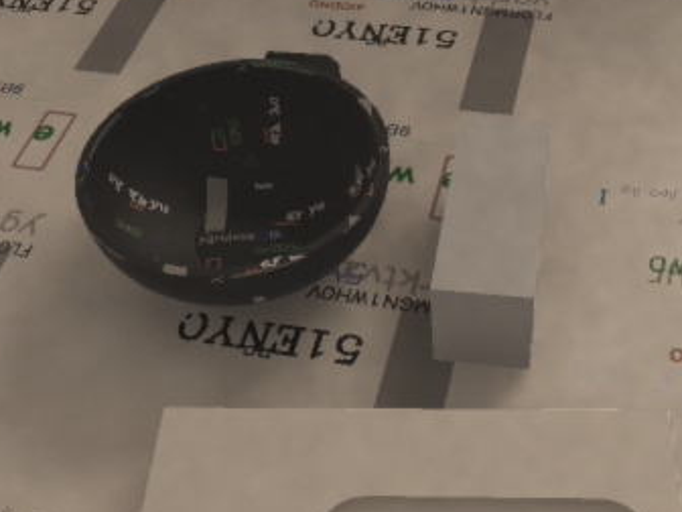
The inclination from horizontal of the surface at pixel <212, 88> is 82°.
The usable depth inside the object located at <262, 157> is 5 cm.
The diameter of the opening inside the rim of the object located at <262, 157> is 12 cm.
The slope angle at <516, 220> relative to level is 0°.
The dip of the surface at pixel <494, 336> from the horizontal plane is 90°.
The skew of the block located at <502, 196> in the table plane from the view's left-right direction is 79°.
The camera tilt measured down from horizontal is 48°.
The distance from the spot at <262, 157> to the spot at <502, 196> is 13 cm.
